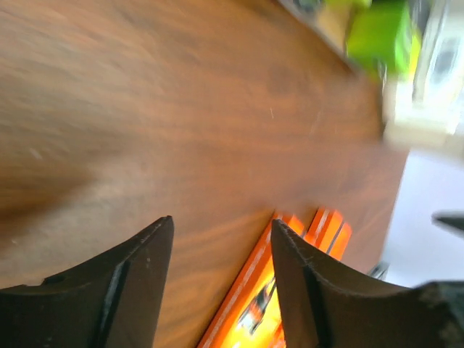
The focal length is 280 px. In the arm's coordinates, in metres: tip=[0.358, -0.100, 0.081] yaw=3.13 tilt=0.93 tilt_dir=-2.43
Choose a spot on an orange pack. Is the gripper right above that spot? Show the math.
Orange pack: pixel (247, 322)
Where the gripper would land: (151, 190)
Gap right in the picture: about 0.087 m
Gap up in the picture: about -0.161 m
Picture right, in the arm's axes = (cos(yaw), sin(yaw)) = (cos(3.13), sin(3.13)) = (-1.000, 0.012)
Picture up, in the arm's axes = (-sin(yaw), cos(yaw)) = (-0.012, -1.000)
Move = gap right * picture right + gap up * picture up = 0.087 * (-1.000, 0.012) + (-0.161) * (-0.012, -1.000) = (-0.085, 0.162) m
New position = tip + move = (0.358, -0.100) + (-0.085, 0.162) = (0.273, 0.062) m
Length of the move = sqrt((-0.085)^2 + 0.162^2) = 0.183 m
Lined up (within 0.02 m)? 0.183 >= 0.02, so no
